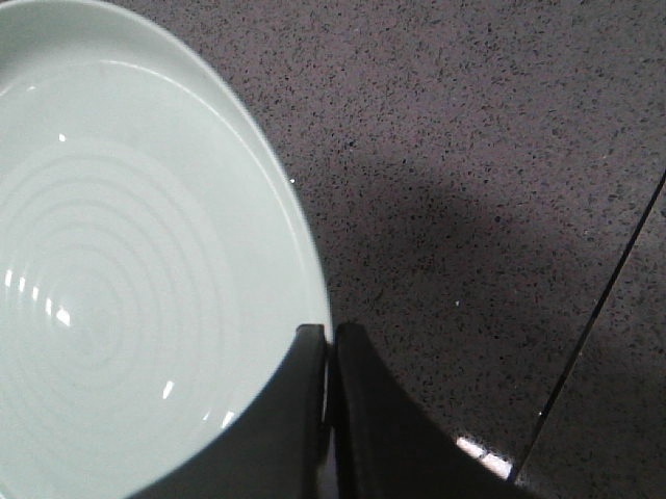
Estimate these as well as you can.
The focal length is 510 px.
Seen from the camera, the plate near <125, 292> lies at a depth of 15.0 cm.
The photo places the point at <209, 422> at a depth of 14.0 cm.
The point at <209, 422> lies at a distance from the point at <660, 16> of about 30.2 cm.
